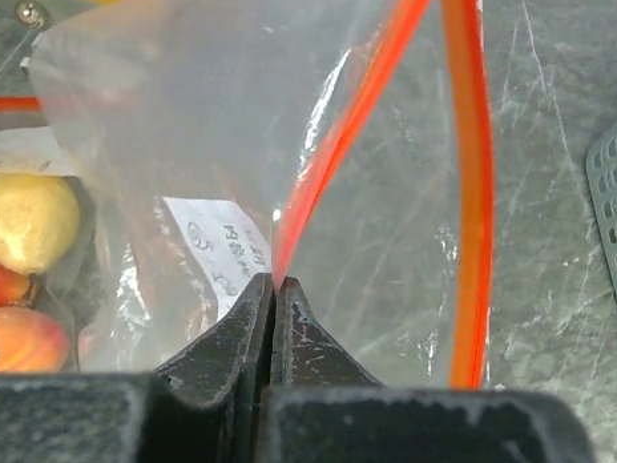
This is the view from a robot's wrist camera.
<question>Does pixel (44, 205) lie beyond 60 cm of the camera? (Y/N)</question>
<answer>N</answer>
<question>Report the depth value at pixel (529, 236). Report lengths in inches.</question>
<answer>~17.6 in</answer>
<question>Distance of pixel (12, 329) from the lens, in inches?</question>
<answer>~13.6 in</answer>
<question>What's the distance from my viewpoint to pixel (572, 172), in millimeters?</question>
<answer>~466 mm</answer>
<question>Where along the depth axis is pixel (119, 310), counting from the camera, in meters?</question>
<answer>~0.393 m</answer>
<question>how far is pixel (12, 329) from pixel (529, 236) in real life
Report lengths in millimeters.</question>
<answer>~407 mm</answer>
